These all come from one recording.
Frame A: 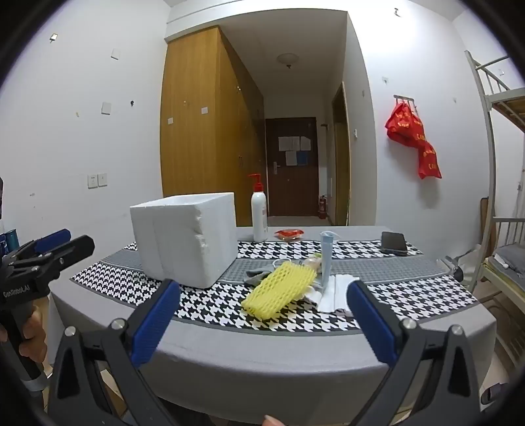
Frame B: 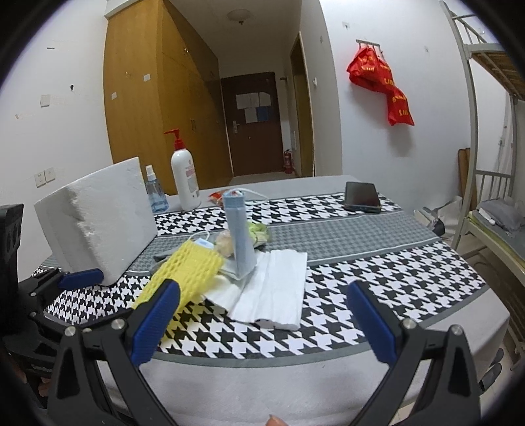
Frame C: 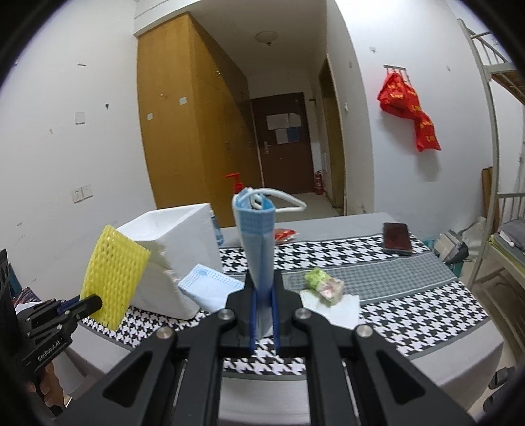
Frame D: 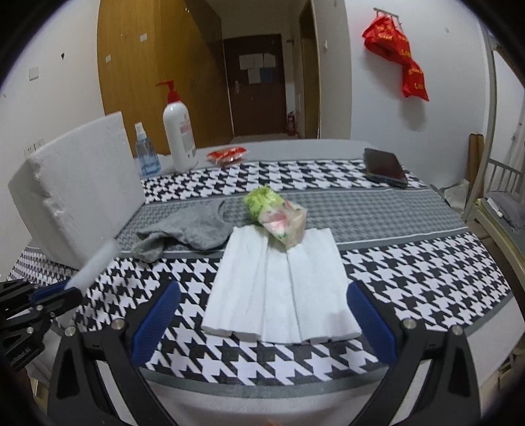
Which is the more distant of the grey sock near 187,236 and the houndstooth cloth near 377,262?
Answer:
The grey sock.
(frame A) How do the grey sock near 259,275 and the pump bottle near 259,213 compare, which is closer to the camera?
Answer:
The grey sock.
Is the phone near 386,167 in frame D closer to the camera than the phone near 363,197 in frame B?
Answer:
Yes.
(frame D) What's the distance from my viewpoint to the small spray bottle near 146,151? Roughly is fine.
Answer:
About 39 cm.
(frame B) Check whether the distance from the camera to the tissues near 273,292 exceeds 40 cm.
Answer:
No.
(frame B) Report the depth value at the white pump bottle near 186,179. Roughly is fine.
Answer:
About 43 cm.
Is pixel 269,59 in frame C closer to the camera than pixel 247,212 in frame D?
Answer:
No.
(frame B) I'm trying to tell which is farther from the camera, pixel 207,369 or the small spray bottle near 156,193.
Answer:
The small spray bottle near 156,193.
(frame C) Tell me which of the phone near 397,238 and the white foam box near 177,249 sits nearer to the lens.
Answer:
The white foam box.
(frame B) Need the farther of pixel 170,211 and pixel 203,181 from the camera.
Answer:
Pixel 203,181.
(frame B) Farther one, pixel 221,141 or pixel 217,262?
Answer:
Pixel 221,141.
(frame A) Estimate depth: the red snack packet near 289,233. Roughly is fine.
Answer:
About 60 cm.
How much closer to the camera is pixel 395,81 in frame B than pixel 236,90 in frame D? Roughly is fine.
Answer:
217 cm.
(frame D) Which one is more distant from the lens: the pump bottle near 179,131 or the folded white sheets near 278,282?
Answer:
The pump bottle.
